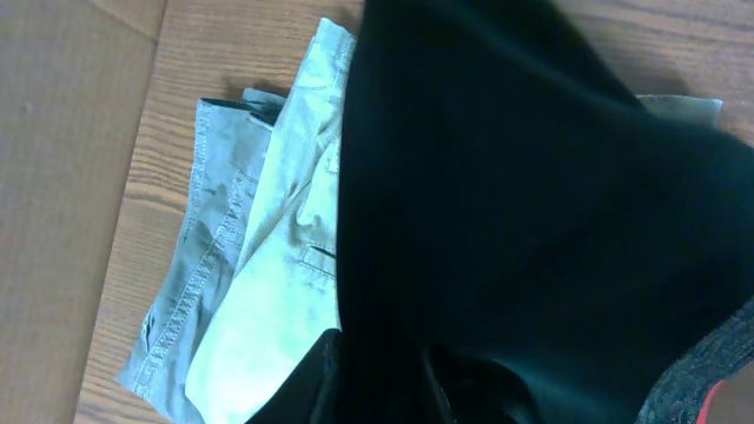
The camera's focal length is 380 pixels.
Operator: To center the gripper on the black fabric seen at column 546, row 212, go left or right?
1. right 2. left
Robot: 1.
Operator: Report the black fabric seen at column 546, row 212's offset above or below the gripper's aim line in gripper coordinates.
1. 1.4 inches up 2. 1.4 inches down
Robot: 2.
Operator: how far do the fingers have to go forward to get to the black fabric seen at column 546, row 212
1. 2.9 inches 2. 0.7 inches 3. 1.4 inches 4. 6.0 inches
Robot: 4.
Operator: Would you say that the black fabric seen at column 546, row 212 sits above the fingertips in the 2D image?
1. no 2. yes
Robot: 2.
